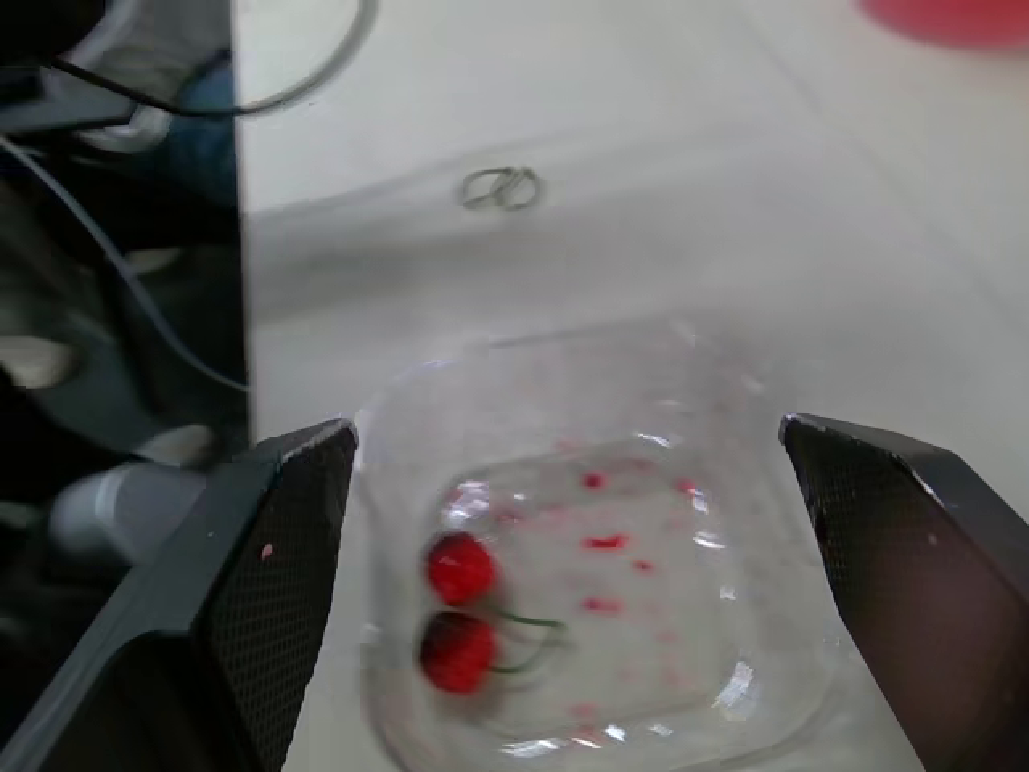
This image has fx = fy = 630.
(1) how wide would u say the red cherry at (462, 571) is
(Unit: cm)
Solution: about 2.5 centimetres
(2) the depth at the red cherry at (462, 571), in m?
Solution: about 0.250 metres
